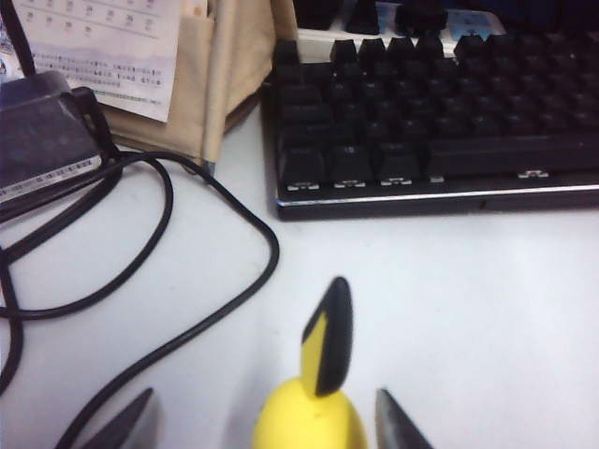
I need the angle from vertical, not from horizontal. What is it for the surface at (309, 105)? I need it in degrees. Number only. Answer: 86
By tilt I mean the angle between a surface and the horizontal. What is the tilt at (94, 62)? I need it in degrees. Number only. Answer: 61
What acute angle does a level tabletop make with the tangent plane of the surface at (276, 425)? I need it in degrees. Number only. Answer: 41
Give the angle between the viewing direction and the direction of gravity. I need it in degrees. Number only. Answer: 46
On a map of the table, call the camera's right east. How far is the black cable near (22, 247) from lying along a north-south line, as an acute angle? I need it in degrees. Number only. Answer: 26
